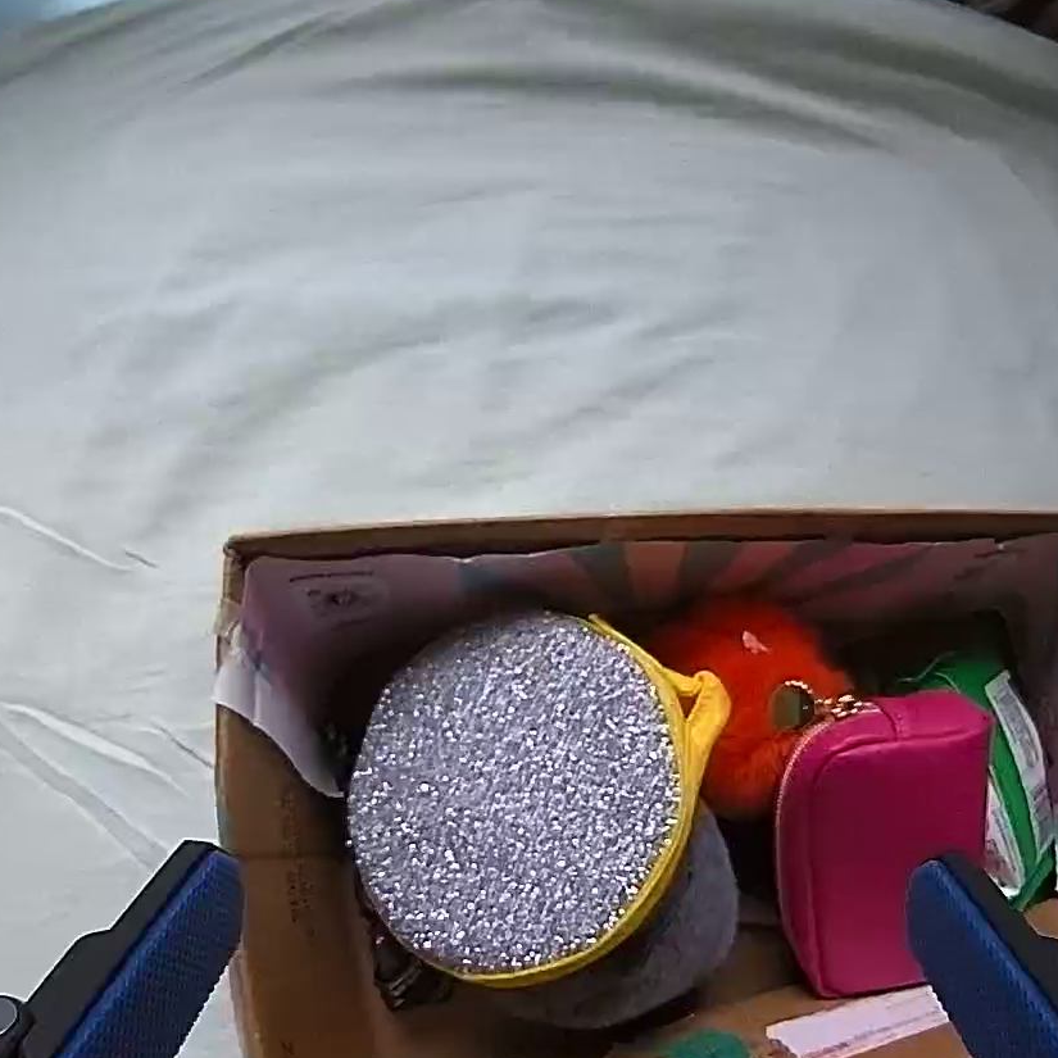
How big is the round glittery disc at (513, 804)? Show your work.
Physical size ≈ 9.5 cm
Endpoints: (469, 625), (554, 965)
Apparent size = √((554 - 469)² + (965 - 625)²) = 350 px
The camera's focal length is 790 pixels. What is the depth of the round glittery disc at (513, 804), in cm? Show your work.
Depth = focal length × physical size / apparent size = 790 × 9.5 / 350 = 21.4 cm
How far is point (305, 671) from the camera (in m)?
0.25
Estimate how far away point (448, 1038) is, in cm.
25.5
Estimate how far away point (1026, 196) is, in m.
0.50
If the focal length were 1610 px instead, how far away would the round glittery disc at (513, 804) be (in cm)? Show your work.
Depth = focal length × physical size / apparent size = 1610 × 9.5 / 350 = 43.7 cm
